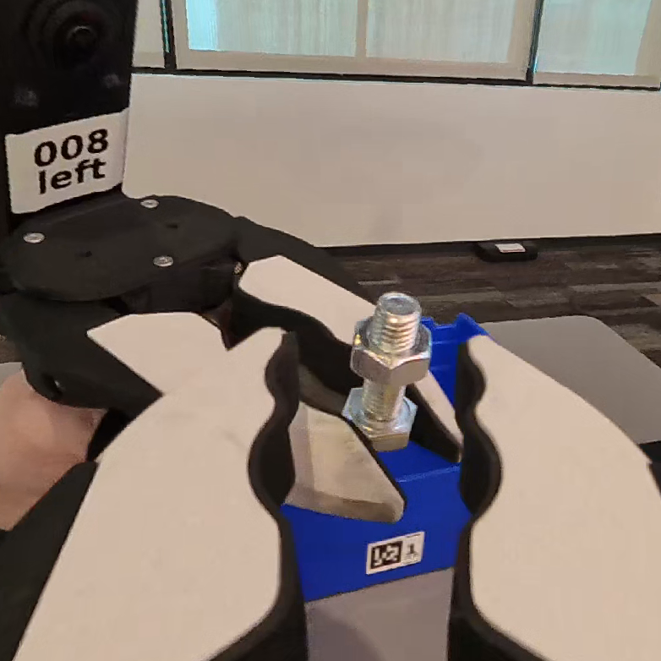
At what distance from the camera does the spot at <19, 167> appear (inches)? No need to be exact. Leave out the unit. 8
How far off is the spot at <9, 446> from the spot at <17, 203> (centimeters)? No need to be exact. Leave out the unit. 9
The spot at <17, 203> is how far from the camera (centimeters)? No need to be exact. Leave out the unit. 22
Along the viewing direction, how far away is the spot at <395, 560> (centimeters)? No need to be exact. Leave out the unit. 45
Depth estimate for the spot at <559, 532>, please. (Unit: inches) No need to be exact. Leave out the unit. 3
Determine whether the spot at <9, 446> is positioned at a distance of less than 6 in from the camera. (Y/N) N
